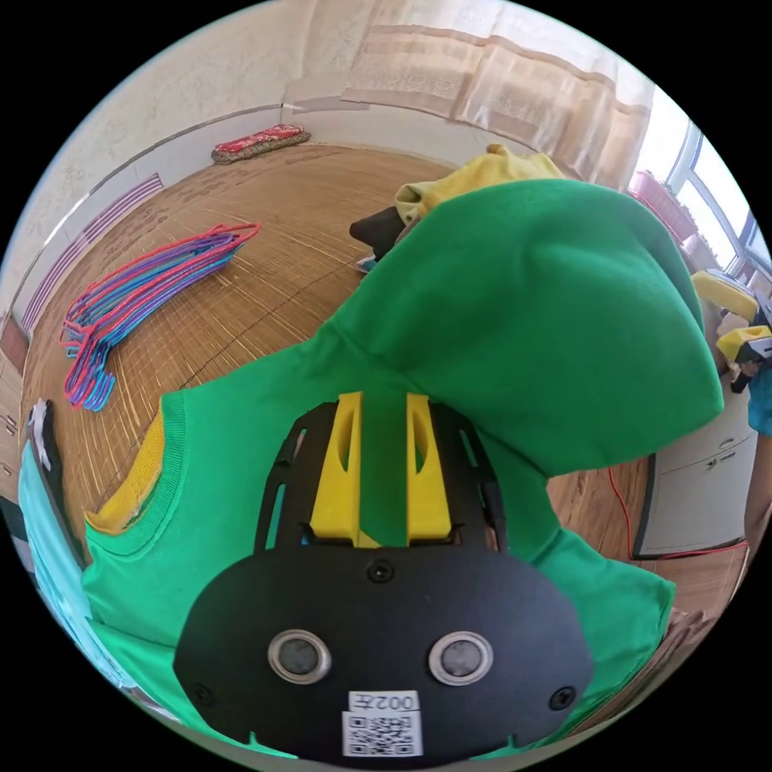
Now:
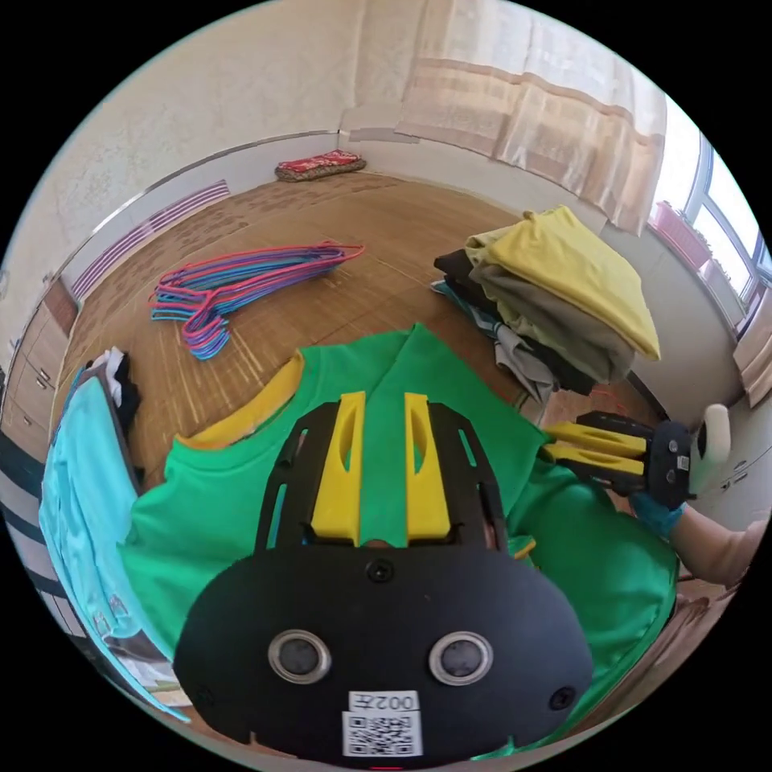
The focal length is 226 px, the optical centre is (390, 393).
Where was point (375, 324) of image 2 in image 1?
[269, 336]
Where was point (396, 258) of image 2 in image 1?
[316, 233]
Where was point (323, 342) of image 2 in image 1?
[201, 374]
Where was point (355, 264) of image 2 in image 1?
[259, 249]
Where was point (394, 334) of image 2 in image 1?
[290, 351]
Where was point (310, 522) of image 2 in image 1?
on the gripper
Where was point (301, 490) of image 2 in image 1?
on the gripper
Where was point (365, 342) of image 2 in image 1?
[248, 371]
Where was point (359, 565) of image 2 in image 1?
on the gripper
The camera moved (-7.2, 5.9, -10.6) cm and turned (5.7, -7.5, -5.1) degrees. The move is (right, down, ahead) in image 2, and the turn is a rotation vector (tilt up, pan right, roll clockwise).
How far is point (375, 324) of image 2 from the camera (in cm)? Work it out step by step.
Same point in image 1: (269, 336)
Lens distortion: too large to triangulate
Estimated depth ≈ 34.6 cm
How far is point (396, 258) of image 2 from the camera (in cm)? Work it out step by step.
Same point in image 1: (316, 233)
Lens distortion: too large to triangulate
Estimated depth ≈ 46.2 cm
